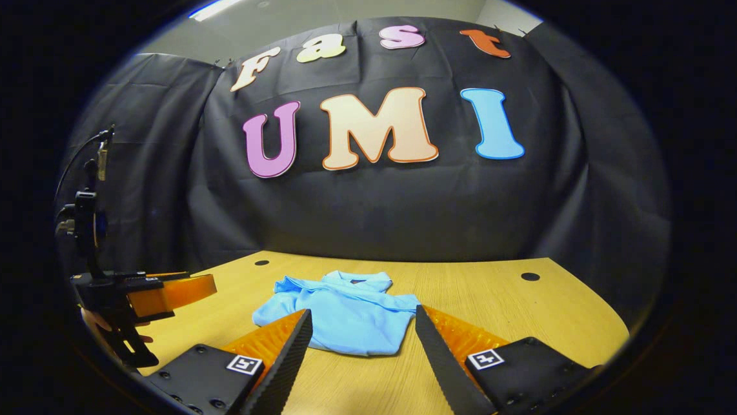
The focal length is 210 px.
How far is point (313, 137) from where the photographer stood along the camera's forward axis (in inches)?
25.07

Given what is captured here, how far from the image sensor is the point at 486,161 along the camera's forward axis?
0.528m

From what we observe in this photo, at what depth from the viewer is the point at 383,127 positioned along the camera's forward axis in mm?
593

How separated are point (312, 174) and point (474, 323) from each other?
2.092ft

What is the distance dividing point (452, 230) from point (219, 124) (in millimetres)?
1095

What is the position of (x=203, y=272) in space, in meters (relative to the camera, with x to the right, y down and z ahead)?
(-0.562, 0.236, 0.499)

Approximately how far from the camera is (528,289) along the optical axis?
33.5cm

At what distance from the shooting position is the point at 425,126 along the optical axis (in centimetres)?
56.7

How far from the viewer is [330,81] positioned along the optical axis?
0.615 metres

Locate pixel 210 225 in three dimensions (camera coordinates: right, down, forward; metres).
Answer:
(-0.736, 0.079, 0.747)

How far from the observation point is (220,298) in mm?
355

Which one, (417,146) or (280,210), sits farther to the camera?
(280,210)

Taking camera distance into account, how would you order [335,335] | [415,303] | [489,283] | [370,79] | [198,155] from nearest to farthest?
[335,335]
[415,303]
[489,283]
[370,79]
[198,155]

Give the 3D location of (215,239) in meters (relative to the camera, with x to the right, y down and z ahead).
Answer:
(-0.704, 0.151, 0.749)

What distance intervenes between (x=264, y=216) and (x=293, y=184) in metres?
0.191

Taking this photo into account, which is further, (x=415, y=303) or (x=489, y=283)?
(x=489, y=283)

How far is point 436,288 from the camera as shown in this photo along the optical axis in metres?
0.428

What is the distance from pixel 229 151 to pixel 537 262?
1.245m

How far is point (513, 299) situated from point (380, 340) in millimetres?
299

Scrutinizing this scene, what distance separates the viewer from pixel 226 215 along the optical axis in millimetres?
748

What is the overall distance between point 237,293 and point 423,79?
36.15 inches

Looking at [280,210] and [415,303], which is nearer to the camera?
[415,303]

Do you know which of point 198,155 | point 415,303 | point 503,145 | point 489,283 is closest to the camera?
point 415,303
